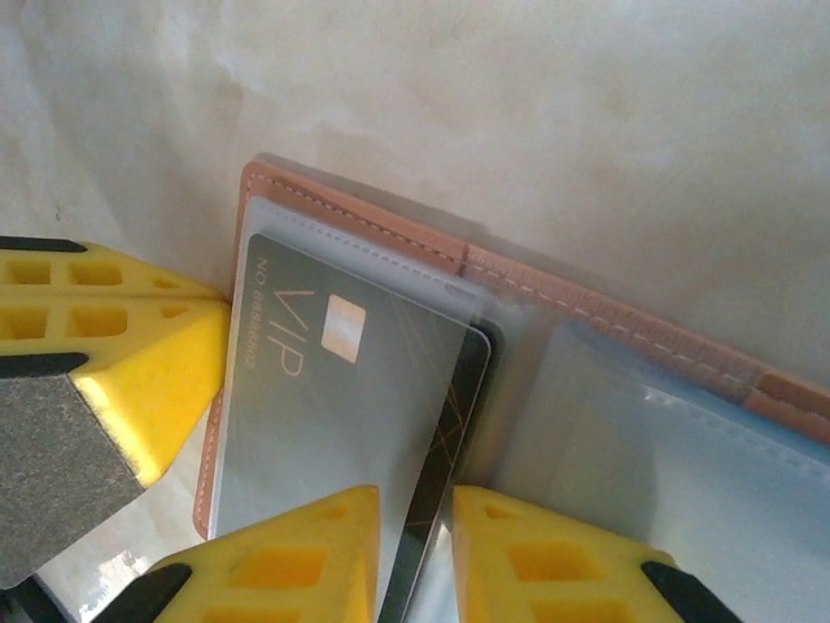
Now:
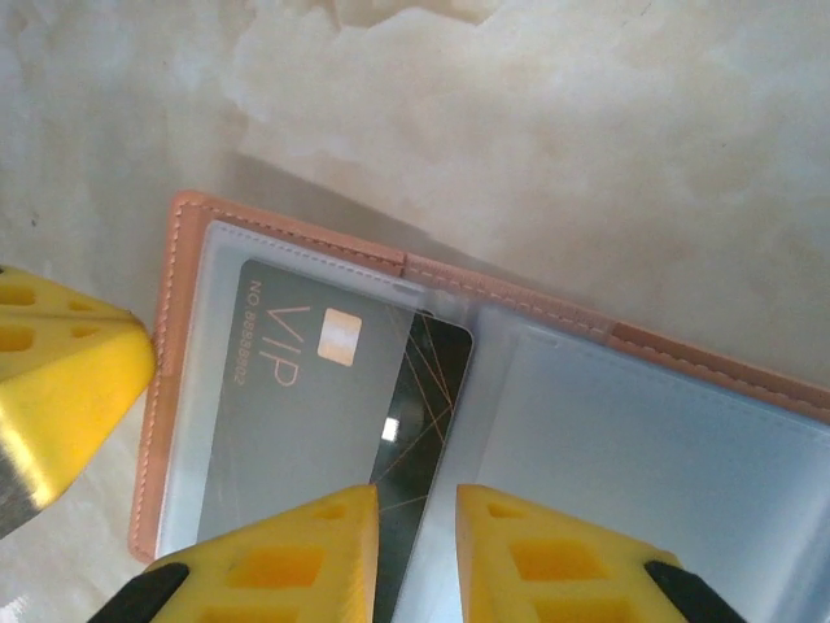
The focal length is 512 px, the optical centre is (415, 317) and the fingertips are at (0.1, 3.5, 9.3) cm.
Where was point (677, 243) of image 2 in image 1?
[811, 237]
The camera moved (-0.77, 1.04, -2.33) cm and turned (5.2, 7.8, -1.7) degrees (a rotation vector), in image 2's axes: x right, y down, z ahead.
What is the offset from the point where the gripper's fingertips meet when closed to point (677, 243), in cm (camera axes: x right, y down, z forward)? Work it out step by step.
Same point in image 1: (811, 237)
Lens distortion: small
Corrected for the turn = (811, 237) rotated by (-5.2, -7.8, 1.7) degrees = (708, 299)
Shift in y = 299 - 243 = 56 px
Pixels from centre = 299 - 317 = -18 px
Depth = (focal length · move down - pixels from centre · move ahead) / shift = (512 · 1.04 - (-18) · (-2.33)) / 56 = (532.48 - 41.94) / 56 = 490.54 / 56 = 8.8 cm
Right of the camera = (x - centre x) · depth / focal length = (677 - 415) · 8.8 / 512 = 4.5 cm
Down from the camera = (y - centre y) · depth / focal length = (243 - 317) · 8.8 / 512 = -1.3 cm
From the fingertips = (right, down, depth) - fingertips = (4.5, -1.3, 8.8) - (0.1, 3.5, 9.3) = (4.4, -4.8, -0.5) cm
Is that point where the fingertips would close? no
